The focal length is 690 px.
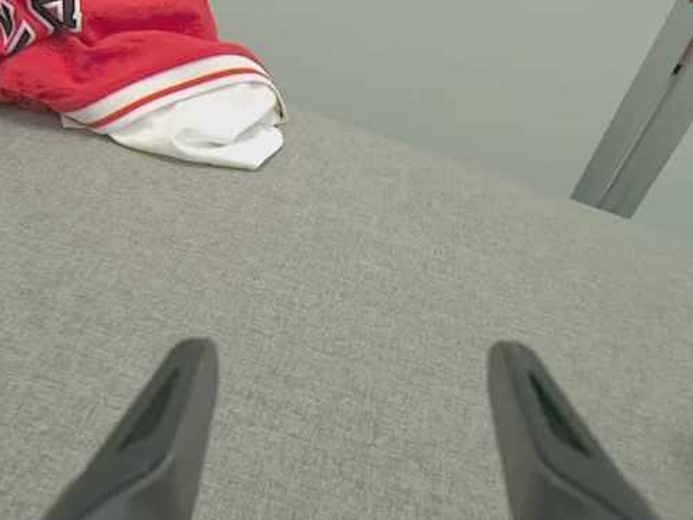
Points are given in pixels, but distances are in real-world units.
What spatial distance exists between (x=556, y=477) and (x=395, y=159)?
0.376 m

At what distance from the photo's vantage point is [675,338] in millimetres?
345

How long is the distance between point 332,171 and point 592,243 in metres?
0.162

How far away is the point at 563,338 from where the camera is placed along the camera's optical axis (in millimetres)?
318

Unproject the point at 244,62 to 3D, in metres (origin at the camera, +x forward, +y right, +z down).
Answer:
(0.397, -0.058, -0.111)

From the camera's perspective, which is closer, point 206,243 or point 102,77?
point 206,243

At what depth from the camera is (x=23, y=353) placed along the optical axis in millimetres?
233

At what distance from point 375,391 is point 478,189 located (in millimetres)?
213

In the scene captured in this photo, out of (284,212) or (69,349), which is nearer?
(69,349)

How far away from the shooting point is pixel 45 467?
0.660ft

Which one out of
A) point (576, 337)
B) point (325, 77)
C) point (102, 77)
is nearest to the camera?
point (576, 337)

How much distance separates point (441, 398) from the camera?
0.867ft

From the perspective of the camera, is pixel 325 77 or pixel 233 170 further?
pixel 325 77

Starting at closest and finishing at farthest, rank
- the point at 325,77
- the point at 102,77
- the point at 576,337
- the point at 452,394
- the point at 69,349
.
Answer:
1. the point at 69,349
2. the point at 452,394
3. the point at 576,337
4. the point at 102,77
5. the point at 325,77

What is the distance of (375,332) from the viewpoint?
0.285m

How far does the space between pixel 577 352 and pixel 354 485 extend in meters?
0.138

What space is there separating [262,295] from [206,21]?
19.4cm

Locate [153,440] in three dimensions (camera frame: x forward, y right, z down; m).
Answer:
(0.082, -0.024, 0.022)

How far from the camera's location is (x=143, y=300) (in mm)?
267

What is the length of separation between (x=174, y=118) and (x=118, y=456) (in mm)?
305

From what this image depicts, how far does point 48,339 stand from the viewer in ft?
0.789

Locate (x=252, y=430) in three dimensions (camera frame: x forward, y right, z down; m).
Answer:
(0.230, -0.032, 0.059)

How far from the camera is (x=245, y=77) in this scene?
0.393 metres
